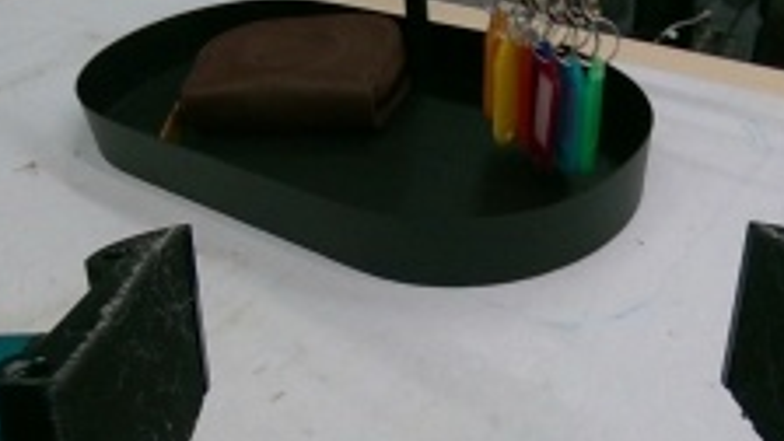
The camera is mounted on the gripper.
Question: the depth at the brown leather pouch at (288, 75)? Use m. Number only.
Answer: 0.366

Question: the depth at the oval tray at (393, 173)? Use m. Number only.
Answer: 0.340

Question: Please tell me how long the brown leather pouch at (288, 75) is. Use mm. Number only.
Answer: 108

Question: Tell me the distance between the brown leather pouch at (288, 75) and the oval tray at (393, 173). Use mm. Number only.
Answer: 77

